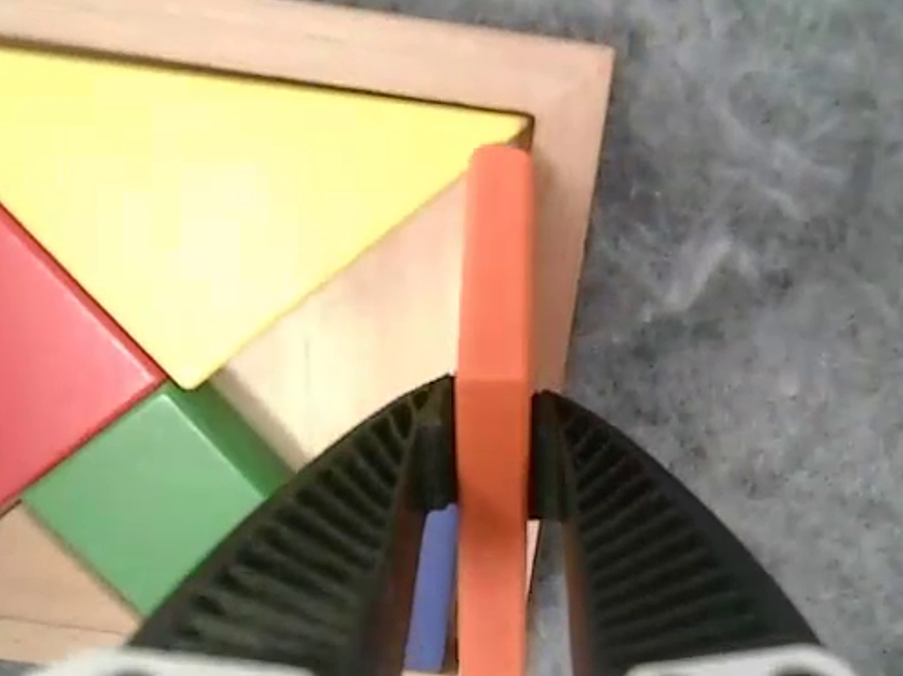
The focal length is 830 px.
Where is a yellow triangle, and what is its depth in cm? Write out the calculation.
Pixel: (205, 187)
Edge pixels: (194, 386), (236, 80)
Apparent span = √((236 − 194)² + (386 − 80)²) = 309 px
Physical span ≈ 5.1 cm
Depth = focal length × physical span / apparent span = 830 × 5.1 / 309 = 13.7 cm
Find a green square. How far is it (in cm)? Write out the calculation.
Pixel: (139, 492)
Edge pixels: (81, 558), (234, 409)
Apparent span = √((234 − 81)² + (558 − 409)²) = 214 px
Physical span ≈ 3.9 cm
Depth = focal length × physical span / apparent span = 830 × 3.9 / 214 = 15.1 cm
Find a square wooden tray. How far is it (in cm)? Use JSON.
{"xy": [573, 95], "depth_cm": 12.3}
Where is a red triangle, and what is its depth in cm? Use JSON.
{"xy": [22, 371], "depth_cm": 13.7}
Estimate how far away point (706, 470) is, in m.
0.149
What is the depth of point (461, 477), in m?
0.109
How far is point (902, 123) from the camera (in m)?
0.130
